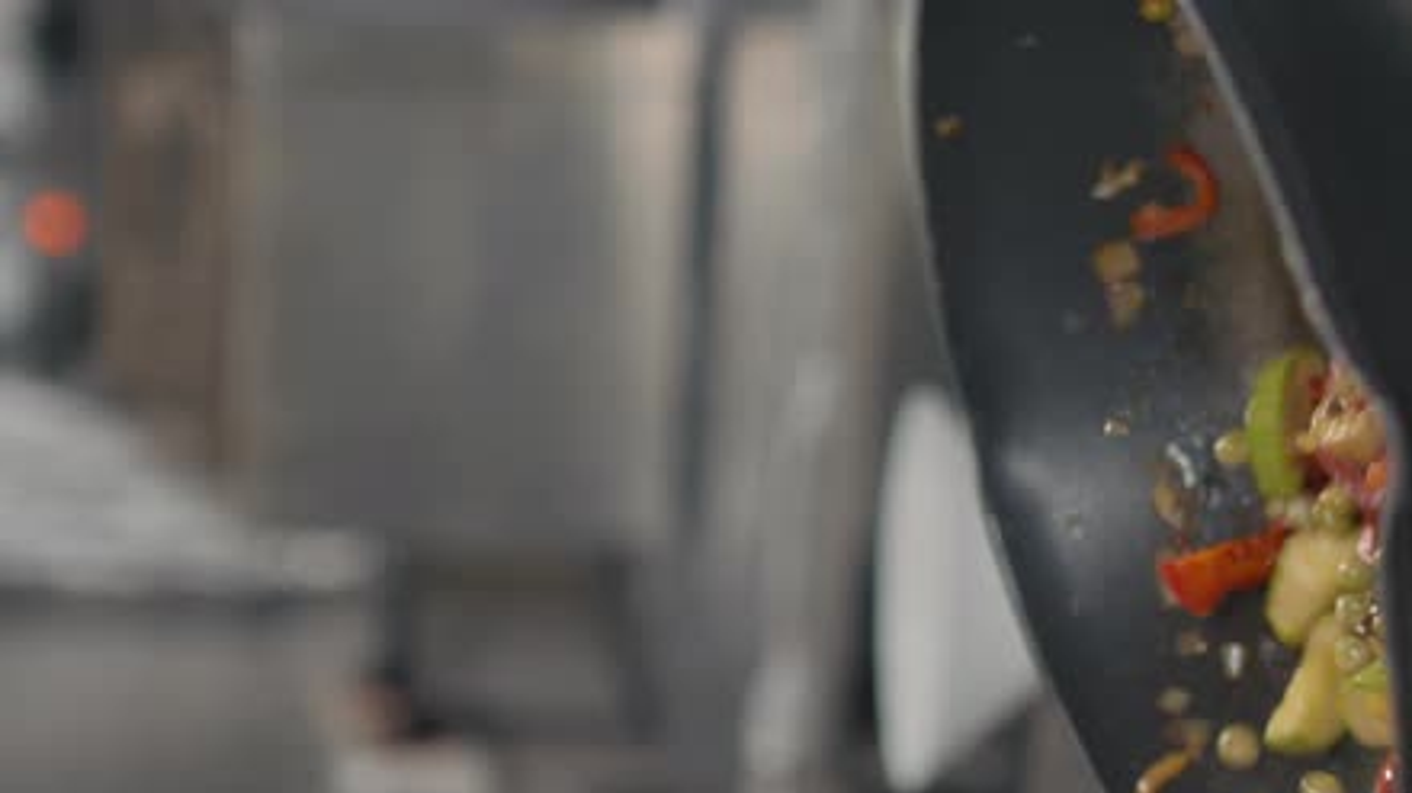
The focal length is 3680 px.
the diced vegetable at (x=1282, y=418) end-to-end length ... 35mm
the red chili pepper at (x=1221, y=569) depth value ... 868mm
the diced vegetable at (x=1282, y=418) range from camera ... 846mm
